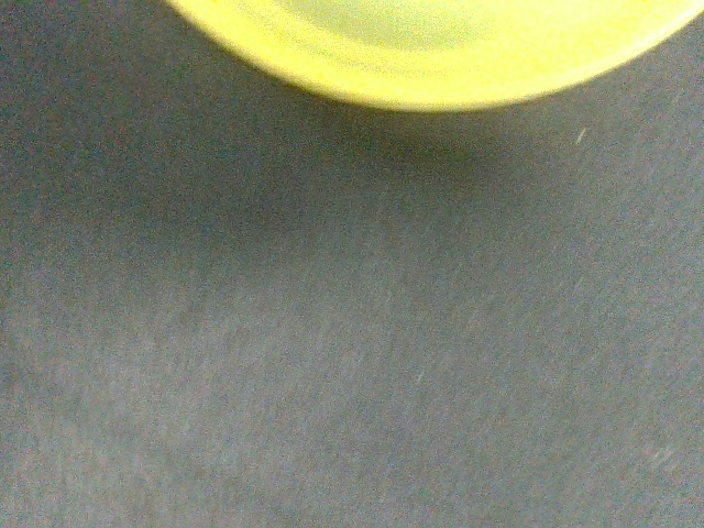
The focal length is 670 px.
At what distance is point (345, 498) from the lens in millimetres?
175

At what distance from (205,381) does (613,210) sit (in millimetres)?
114

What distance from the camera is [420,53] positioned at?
167 millimetres

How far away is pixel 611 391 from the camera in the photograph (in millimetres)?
173

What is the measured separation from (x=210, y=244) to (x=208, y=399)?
1.60 inches

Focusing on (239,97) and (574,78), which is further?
(239,97)

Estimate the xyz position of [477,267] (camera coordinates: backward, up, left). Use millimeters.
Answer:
(-174, -1, -32)

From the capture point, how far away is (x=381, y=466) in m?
0.175

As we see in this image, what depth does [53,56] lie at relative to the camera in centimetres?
17.6

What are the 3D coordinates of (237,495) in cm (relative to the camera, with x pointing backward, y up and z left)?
(-17.5, -6.0, 3.0)

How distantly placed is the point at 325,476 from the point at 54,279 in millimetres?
87

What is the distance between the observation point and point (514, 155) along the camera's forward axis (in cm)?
17.3

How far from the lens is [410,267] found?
174 mm

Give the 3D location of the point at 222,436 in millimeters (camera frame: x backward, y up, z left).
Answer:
(-175, -45, 34)

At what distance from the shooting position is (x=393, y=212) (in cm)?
17.4

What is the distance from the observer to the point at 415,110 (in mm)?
174

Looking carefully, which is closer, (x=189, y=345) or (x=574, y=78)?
(x=574, y=78)

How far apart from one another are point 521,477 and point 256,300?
83mm

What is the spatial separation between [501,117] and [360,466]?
0.098m

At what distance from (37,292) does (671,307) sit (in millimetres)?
164

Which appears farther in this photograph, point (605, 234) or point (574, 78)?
point (605, 234)
